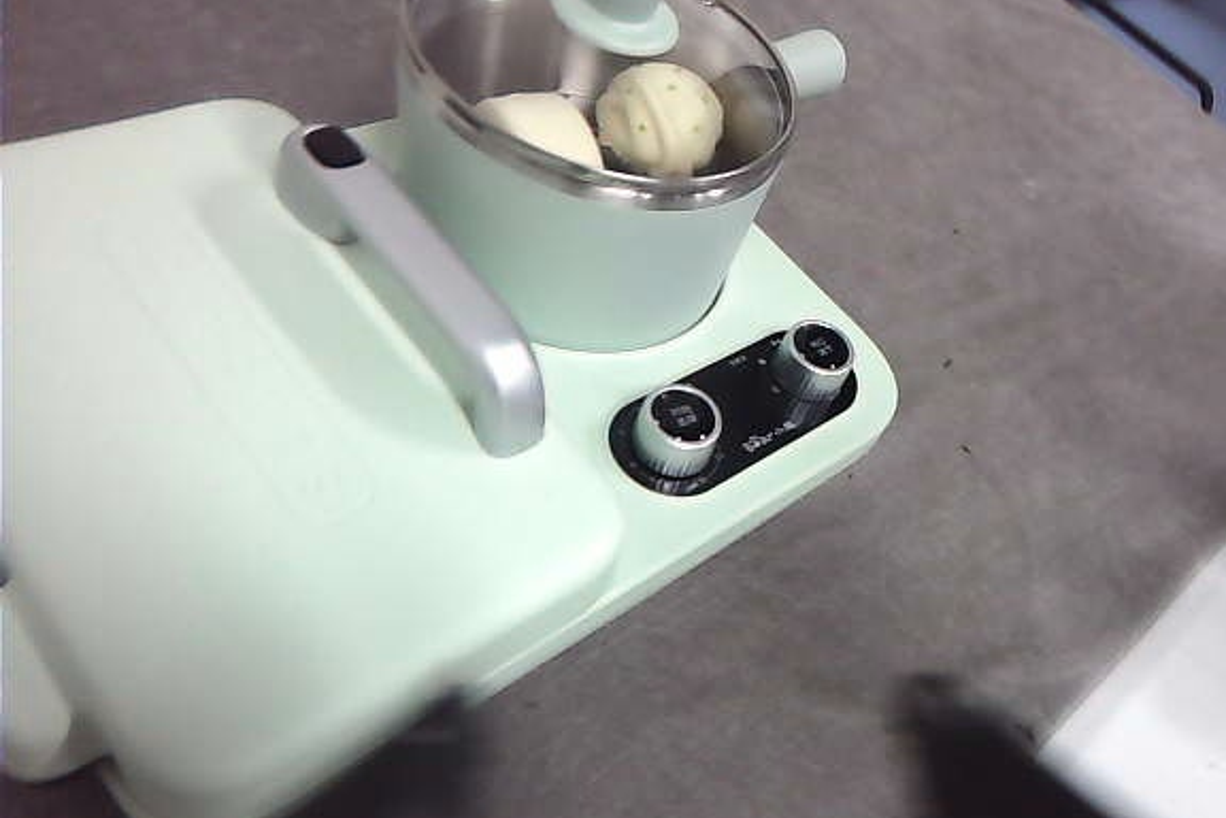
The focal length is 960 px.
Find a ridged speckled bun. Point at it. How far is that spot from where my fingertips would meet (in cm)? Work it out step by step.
Where the fingertips would meet: pixel (704, 708), depth ≈ 12.3 cm
Ridged speckled bun: pixel (656, 113), depth ≈ 41.0 cm
Forward = object depth - fingertip depth = 41.0 - 12.3 = 28.7 cm
Right of the fingertips ≈ -1.8 cm
Down from the fingertips ≈ -18.3 cm
Distance = √(forward² + right² + down²) = √(28.7² + (-1.8)² + (-18.3)²) = 34.1 cm
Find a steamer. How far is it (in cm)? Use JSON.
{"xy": [577, 243], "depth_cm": 36.1}
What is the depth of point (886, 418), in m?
0.443
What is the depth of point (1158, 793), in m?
0.441
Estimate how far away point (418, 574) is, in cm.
30.0
